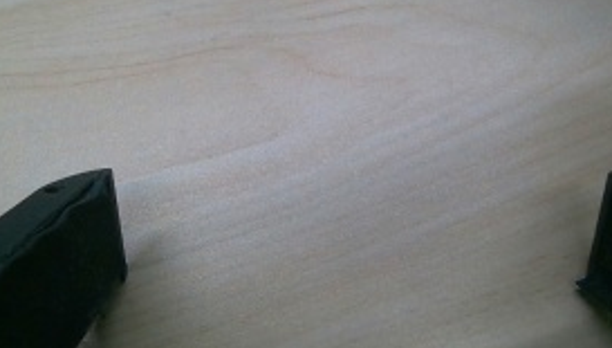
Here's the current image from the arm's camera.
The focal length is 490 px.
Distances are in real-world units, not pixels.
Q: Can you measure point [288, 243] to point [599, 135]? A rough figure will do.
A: 74 mm
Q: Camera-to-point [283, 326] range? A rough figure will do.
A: 92 mm
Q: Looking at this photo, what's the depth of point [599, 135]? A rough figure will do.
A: 108 mm
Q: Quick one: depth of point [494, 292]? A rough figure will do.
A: 94 mm
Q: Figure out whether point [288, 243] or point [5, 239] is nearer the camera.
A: point [5, 239]
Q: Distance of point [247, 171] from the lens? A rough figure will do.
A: 106 mm
